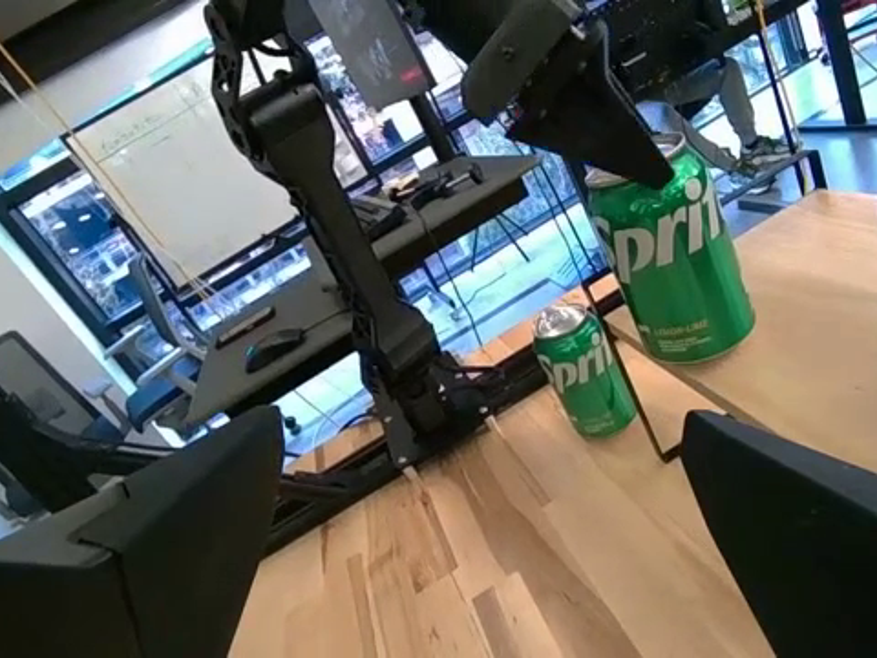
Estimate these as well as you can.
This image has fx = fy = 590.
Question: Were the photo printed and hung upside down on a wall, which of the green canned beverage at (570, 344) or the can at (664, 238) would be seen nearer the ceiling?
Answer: the green canned beverage

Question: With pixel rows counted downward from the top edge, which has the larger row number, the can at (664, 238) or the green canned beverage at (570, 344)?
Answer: the green canned beverage

